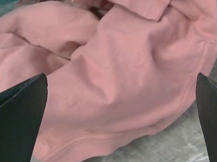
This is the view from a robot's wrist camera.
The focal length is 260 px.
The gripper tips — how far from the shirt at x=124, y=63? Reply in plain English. The shirt at x=124, y=63 is 10.8 centimetres away.
